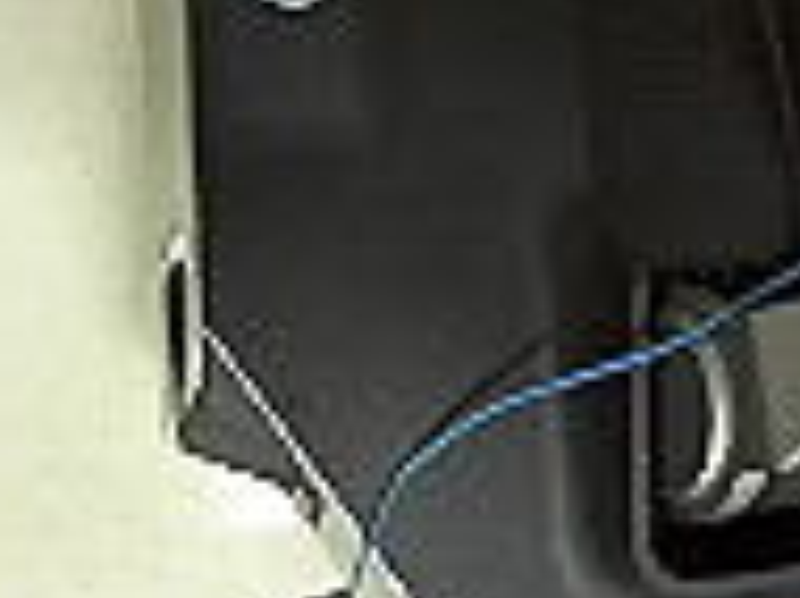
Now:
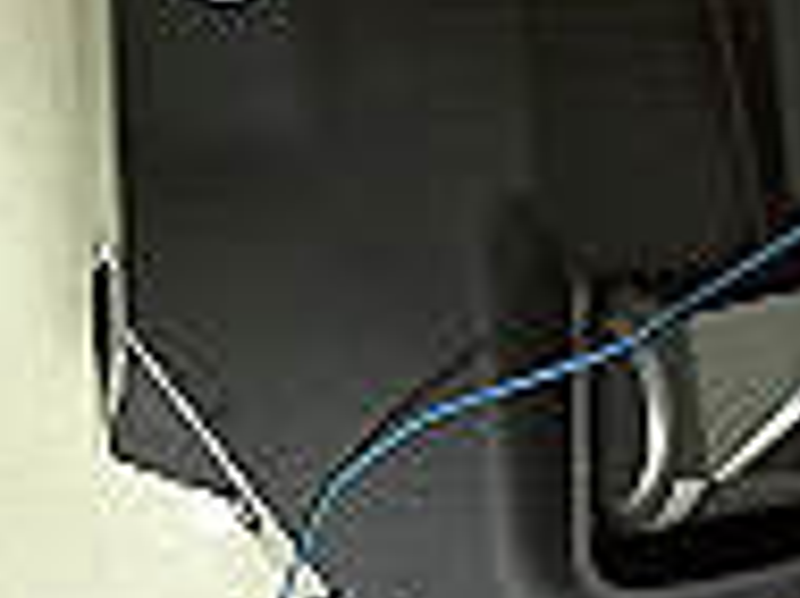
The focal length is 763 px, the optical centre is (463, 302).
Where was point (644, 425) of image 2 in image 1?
[705, 417]
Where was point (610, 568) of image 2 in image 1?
[669, 559]
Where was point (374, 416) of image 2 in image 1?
[441, 408]
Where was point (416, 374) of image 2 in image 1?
[481, 366]
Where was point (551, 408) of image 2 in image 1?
[613, 400]
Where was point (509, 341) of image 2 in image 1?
[570, 334]
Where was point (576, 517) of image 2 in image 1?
[636, 508]
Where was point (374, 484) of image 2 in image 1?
[440, 475]
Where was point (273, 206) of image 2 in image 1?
[341, 206]
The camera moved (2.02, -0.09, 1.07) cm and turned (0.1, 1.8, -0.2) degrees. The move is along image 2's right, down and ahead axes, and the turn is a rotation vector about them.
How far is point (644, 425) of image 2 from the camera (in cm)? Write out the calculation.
Same point in image 1: (705, 417)
Lens distortion: small
Corrected for the turn = (705, 417) rotated by (-0.1, -1.8, 0.2) degrees = (679, 418)
Disparity in x = 679 - 644 = 35 px
Pixels from centre = 679 - 463 = 216 px
Depth = (focal length * move right - pixels from centre * move ahead) / disparity = (763 * 2.02 - 216 * 1.07) / 35 = (1541.26 - 231.12) / 35 = 1310.14 / 35 = 37.4 cm
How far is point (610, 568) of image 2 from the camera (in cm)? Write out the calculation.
Same point in image 1: (669, 559)
Lens distortion: small
Corrected for the turn = (669, 559) rotated by (-0.1, -1.8, 0.2) degrees = (643, 559)
Disparity in x = 643 - 610 = 33 px
Pixels from centre = 643 - 463 = 180 px
Depth = (focal length * move right - pixels from centre * move ahead) / disparity = (763 * 2.02 - 180 * 1.07) / 33 = (1541.26 - 192.6) / 33 = 1348.66 / 33 = 40.9 cm
